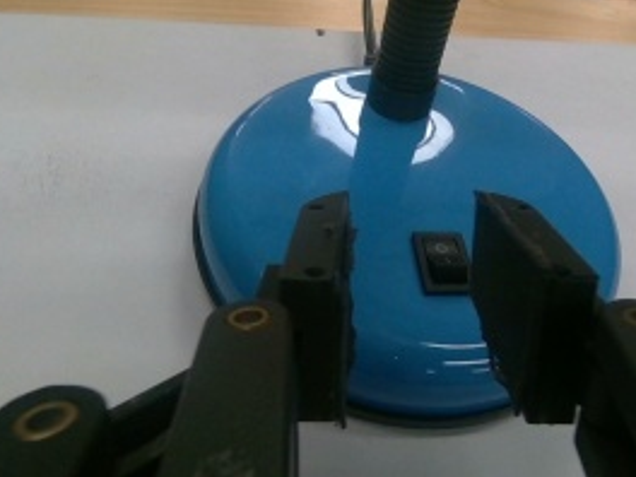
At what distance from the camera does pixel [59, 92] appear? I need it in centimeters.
22.2 cm.
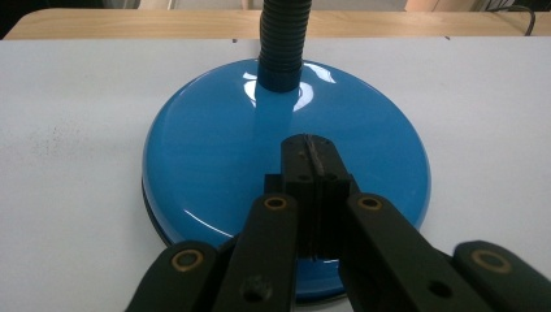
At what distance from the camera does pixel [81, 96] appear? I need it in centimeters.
17.8 cm.
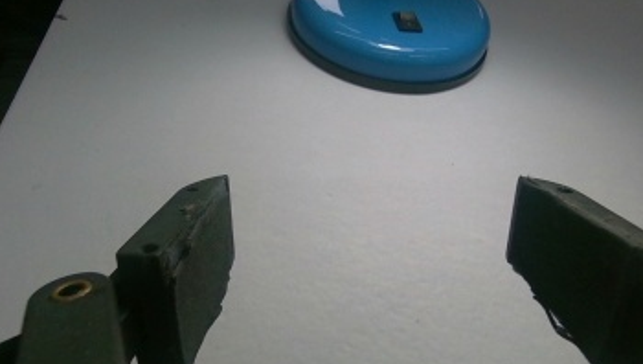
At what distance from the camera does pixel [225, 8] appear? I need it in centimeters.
29.4 cm.
